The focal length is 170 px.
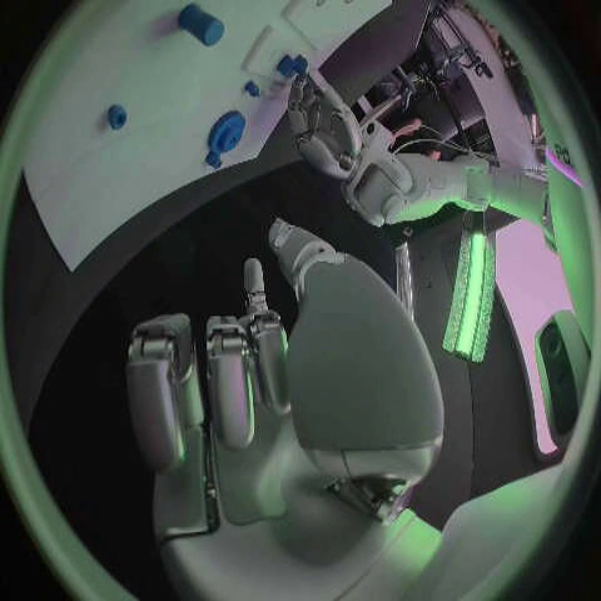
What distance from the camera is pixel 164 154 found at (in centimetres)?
13.0

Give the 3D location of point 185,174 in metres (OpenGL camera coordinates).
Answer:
(-0.166, 0.149, -0.192)

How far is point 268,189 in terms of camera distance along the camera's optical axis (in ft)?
1.635

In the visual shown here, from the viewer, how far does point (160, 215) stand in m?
0.228

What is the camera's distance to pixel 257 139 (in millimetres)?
278

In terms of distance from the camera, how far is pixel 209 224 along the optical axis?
1.121 ft

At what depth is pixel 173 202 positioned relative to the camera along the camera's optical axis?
24.3 cm

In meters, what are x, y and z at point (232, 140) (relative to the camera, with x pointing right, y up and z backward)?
(-0.097, 0.190, -0.197)

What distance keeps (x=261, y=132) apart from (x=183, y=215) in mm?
210

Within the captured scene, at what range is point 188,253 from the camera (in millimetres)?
301

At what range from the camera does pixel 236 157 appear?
0.274 metres

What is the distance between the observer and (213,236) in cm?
34.9

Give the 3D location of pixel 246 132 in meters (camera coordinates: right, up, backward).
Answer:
(-0.089, 0.233, -0.229)
